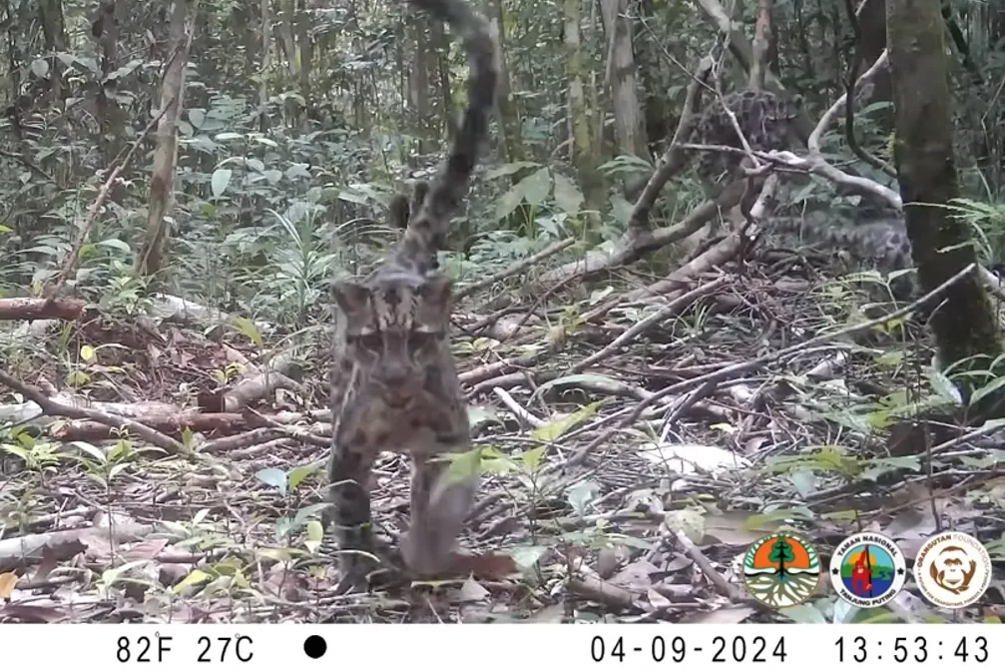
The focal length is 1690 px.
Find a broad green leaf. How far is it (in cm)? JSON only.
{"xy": [578, 380], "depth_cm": 351.2}
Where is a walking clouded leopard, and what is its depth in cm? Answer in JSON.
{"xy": [410, 338], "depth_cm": 311.7}
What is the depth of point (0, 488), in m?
3.181
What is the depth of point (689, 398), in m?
3.314
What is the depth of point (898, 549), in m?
2.695
